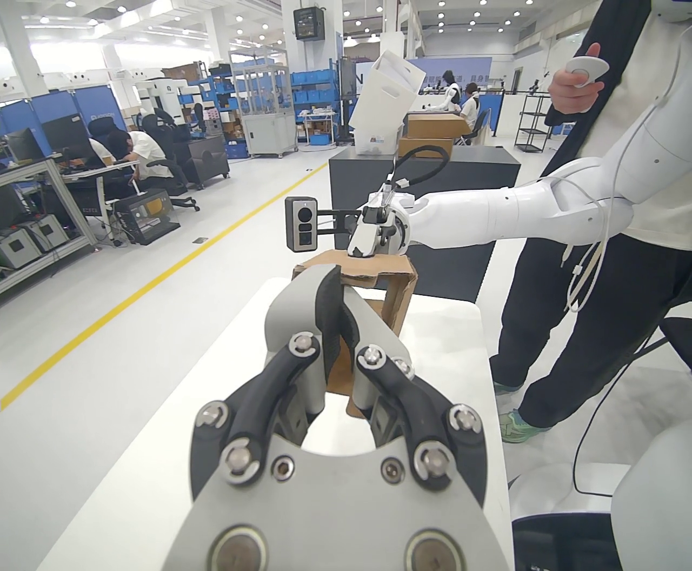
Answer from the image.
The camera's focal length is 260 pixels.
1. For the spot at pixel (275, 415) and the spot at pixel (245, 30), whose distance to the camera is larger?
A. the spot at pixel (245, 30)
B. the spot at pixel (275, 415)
A.
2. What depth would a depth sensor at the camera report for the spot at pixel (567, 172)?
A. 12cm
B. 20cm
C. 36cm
C.
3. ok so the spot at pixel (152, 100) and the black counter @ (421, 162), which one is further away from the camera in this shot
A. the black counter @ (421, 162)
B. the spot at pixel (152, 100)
B.
